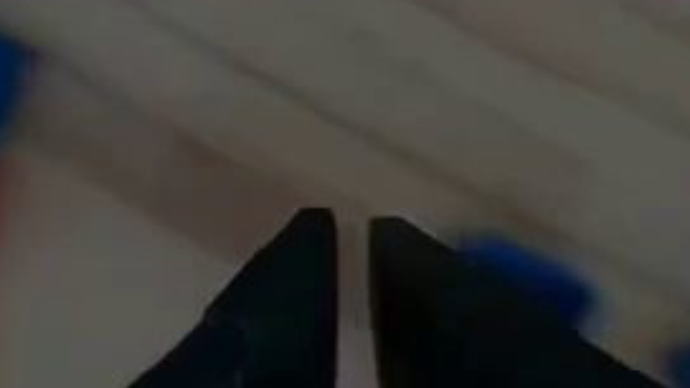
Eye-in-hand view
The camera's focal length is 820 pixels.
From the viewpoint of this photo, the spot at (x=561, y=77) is 22.1 cm away.
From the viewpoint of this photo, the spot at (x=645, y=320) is 23.3 cm away.
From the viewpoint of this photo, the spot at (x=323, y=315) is 8.0 cm away.
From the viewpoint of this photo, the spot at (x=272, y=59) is 21.9 cm away.
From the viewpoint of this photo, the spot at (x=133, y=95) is 22.1 cm away.
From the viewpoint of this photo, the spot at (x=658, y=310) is 23.2 cm away.
